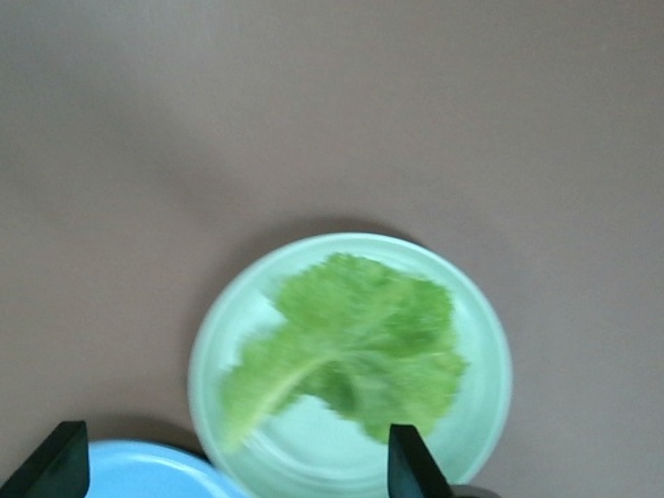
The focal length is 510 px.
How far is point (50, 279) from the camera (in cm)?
34.1
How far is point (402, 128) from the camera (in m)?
0.321
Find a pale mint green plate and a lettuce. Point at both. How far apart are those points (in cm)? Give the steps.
Pale mint green plate: at (308, 465), depth ≈ 35.1 cm
Lettuce: at (364, 340), depth ≈ 32.7 cm
Difference in the image plane ≈ 9.6 cm
Depth difference = 35.1 − 32.7 = 2.4 cm
Total distance = √(difference in the image plane² + depth difference²) = √(9.6² + 2.4²) = 9.9 cm
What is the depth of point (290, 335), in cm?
33.1
